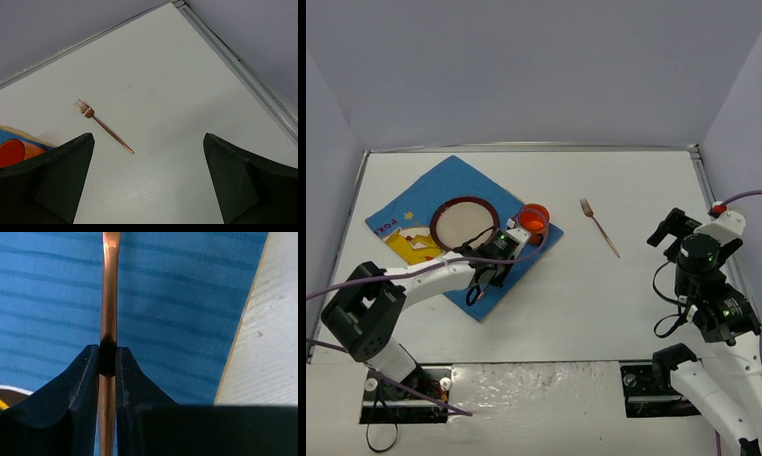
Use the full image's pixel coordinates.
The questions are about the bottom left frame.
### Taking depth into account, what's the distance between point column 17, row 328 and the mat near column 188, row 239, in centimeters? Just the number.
9.9

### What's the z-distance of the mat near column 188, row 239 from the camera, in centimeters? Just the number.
13.7

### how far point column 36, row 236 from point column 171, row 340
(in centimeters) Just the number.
8.2

